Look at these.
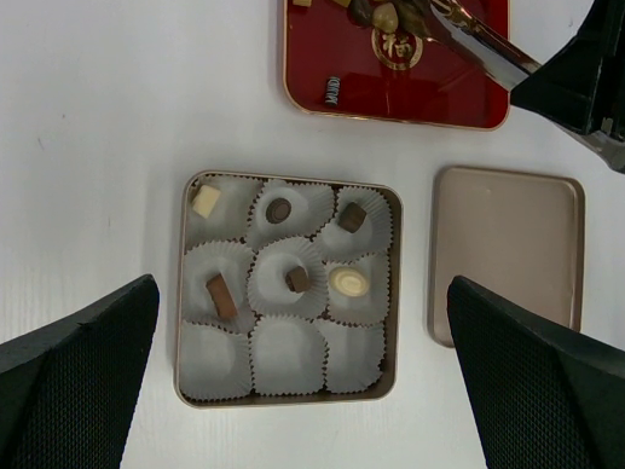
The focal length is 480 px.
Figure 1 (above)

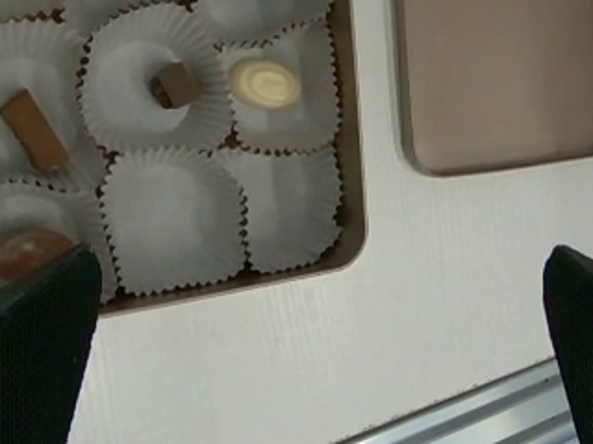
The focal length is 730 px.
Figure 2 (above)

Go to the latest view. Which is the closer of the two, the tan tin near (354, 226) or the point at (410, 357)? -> the tan tin near (354, 226)
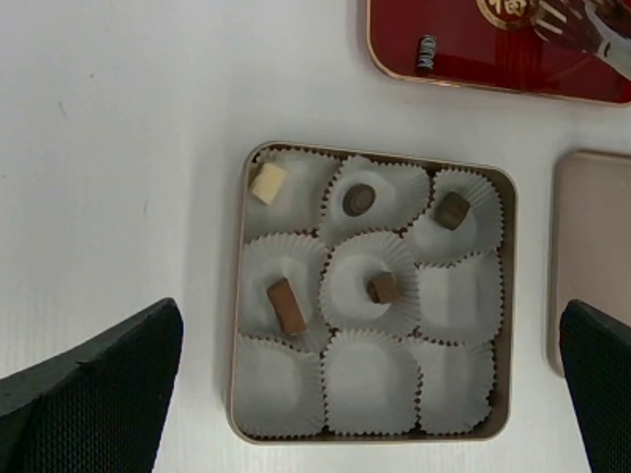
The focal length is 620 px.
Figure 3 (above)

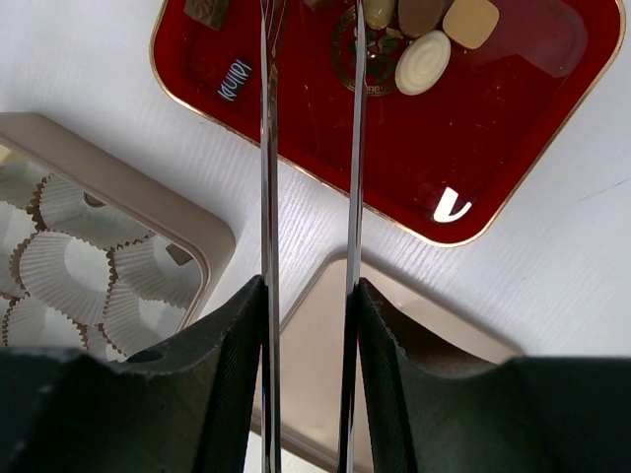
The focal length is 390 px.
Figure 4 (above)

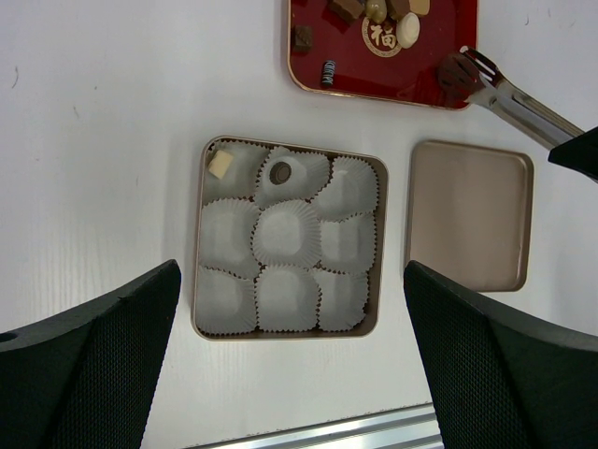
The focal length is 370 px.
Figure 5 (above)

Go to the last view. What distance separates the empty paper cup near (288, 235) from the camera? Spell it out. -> fifteen inches
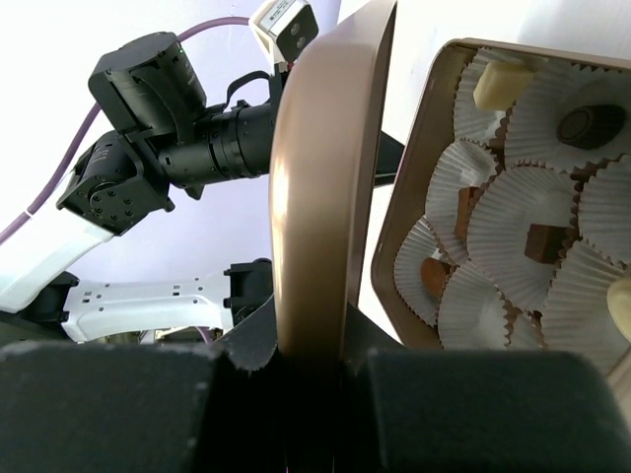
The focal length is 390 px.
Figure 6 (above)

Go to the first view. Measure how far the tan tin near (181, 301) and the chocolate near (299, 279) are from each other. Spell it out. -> four inches
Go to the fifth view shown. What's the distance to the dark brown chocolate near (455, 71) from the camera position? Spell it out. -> sixteen inches
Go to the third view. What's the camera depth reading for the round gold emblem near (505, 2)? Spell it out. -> nineteen inches
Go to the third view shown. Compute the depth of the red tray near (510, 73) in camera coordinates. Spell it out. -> nineteen inches
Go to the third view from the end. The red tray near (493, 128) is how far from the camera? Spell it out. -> ten inches
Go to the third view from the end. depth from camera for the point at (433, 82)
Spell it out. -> nine inches
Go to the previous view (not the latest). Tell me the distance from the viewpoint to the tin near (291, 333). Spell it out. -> fifteen inches
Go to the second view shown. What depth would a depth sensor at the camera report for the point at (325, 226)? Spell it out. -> fifteen inches
